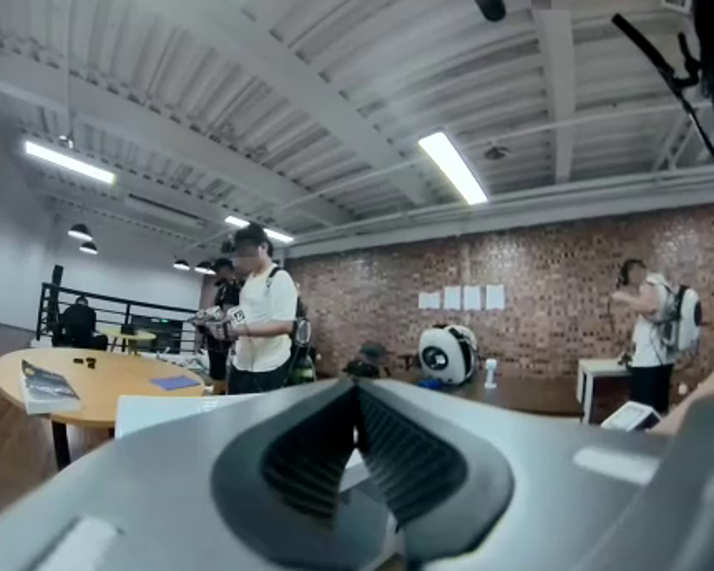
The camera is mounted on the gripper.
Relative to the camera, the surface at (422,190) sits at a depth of 3.00 metres.
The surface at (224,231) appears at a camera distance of 4.28 metres.
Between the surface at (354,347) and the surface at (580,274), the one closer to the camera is the surface at (580,274).
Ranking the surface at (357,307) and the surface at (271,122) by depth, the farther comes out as the surface at (357,307).
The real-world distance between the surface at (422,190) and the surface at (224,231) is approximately 3.56 metres.
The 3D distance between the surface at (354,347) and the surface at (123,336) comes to 3.04 metres.
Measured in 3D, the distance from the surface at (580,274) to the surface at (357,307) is 3.07 metres.
